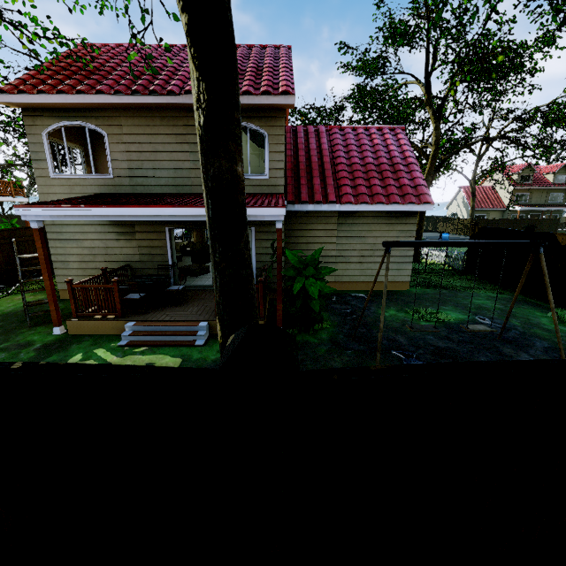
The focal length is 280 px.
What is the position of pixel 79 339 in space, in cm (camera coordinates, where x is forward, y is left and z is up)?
(698, 503, -139)

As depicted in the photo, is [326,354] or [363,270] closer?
[326,354]

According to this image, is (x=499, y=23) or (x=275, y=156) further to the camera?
(x=499, y=23)

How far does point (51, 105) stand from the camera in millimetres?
8414

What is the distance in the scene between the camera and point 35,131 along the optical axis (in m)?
8.76

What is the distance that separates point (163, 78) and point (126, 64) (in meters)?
2.11

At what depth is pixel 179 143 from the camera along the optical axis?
29.2ft

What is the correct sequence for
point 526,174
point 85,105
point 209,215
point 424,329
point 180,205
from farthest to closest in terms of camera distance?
1. point 526,174
2. point 85,105
3. point 180,205
4. point 424,329
5. point 209,215

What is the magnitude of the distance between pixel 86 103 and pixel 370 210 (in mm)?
9607

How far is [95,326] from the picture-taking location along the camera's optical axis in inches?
284

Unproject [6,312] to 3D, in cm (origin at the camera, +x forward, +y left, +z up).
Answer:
(877, 857, -92)

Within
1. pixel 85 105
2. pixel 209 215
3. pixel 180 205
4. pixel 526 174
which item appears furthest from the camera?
pixel 526 174

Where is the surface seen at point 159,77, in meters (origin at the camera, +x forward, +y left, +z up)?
(8.73, 3.80, 6.34)

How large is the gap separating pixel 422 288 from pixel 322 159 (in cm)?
651

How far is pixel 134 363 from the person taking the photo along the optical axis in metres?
5.90

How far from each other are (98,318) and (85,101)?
6.29m

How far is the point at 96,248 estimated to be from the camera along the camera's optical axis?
9688 millimetres

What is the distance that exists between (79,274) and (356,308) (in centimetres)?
962

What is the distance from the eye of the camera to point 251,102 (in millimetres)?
8188

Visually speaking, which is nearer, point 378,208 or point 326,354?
point 326,354

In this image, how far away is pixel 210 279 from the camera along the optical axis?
11312 mm

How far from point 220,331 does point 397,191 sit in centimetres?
972

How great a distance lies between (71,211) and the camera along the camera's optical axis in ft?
20.7
